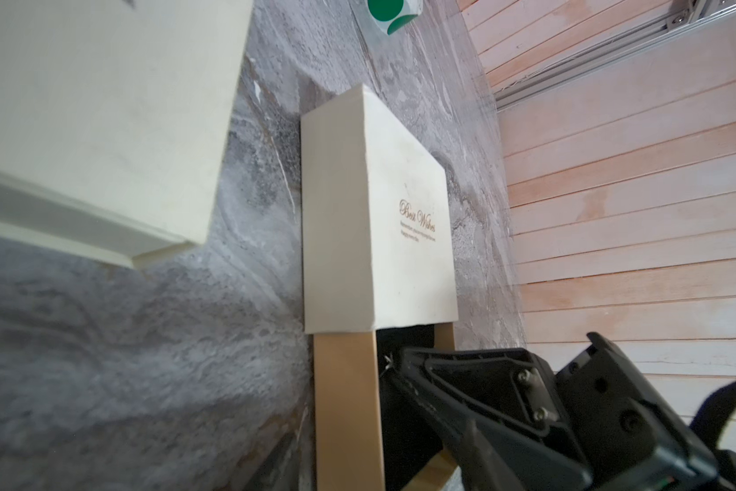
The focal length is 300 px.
(1) Is the robot's tool lined up with the cream jewelry box located at [404, 206], allowing 2.9 cm of error? (yes/no)
Solution: No.
(2) What distance separates the cream jewelry box located at [404, 206] from the camera in centimetres?
Solution: About 13.5 cm.
